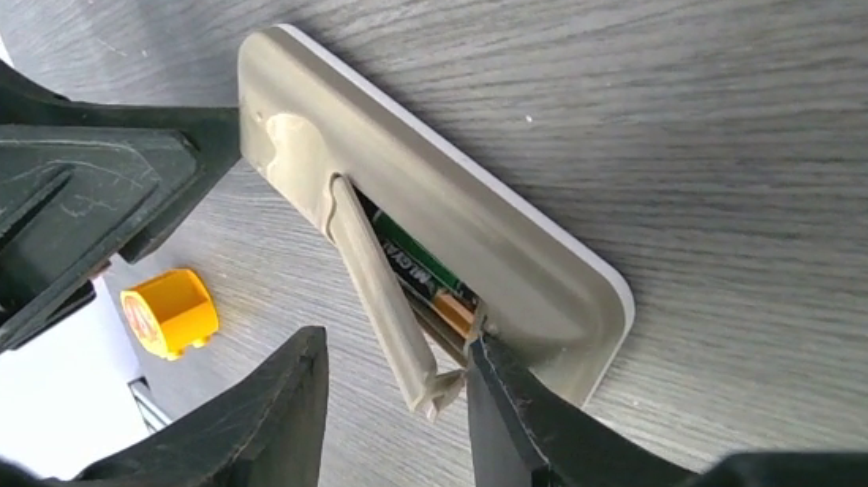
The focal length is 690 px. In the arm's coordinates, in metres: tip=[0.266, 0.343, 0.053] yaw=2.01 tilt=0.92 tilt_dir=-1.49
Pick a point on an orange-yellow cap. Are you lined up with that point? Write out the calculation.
Orange-yellow cap: pixel (166, 305)
Where the gripper would land if lowered vertically: (418, 338)
Error right in the picture ≈ -0.211 m
Error up in the picture ≈ -0.117 m (as if seen from straight overhead; perspective puts the point's pixel above the landing spot)
Picture right, in the arm's axes = (cos(yaw), sin(yaw)) = (cos(2.01), sin(2.01)) = (-0.425, 0.905)
Picture up, in the arm's axes = (-sin(yaw), cos(yaw)) = (-0.905, -0.425)
Move = error right · picture right + error up · picture up = -0.211 · (-0.425, 0.905) + (-0.117) · (-0.905, -0.425) = (0.196, -0.141) m
New position = tip + move = (0.266, 0.343) + (0.196, -0.141) = (0.462, 0.202) m
Length of the move = √(0.196² + (-0.141)²) = 0.241 m
Lined up (within 0.02 m)? 0.241 ≥ 0.02, so no
